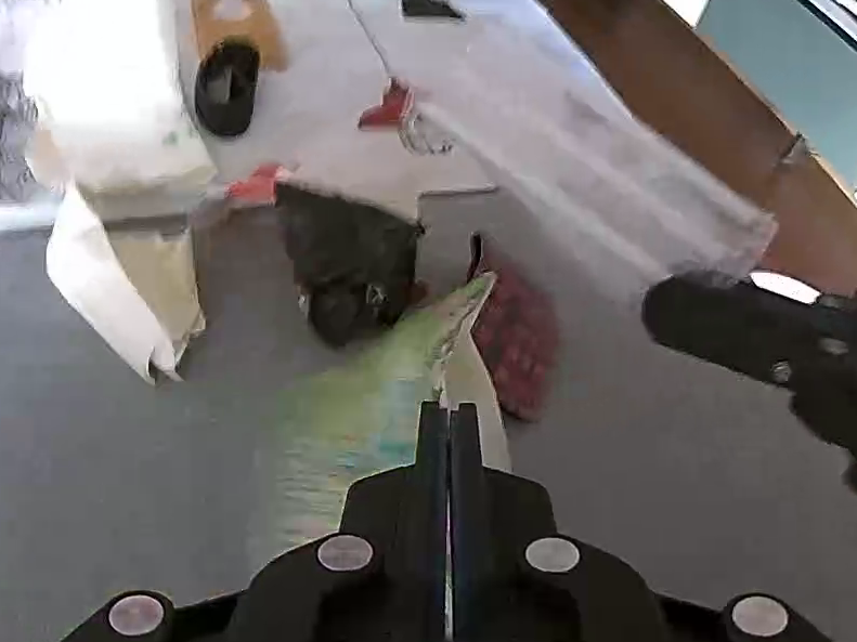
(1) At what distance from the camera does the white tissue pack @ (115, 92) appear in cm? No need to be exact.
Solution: 32 centimetres
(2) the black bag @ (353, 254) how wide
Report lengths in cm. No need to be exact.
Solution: 5 centimetres
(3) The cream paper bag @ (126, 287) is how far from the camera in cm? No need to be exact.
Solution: 23 centimetres
